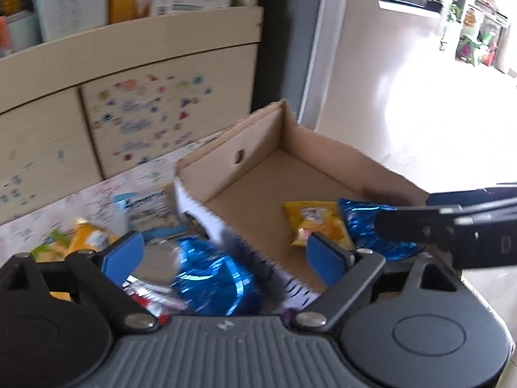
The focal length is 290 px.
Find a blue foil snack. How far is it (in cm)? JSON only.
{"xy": [213, 279], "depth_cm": 20.8}
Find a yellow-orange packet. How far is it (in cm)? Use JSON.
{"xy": [84, 240], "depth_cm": 24.8}
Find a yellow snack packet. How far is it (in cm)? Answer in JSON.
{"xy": [318, 221], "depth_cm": 30.5}
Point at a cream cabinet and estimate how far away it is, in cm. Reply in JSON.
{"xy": [112, 76], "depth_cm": 31.2}
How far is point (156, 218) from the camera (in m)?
0.319
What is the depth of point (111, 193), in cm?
37.2
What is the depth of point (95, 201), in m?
0.360
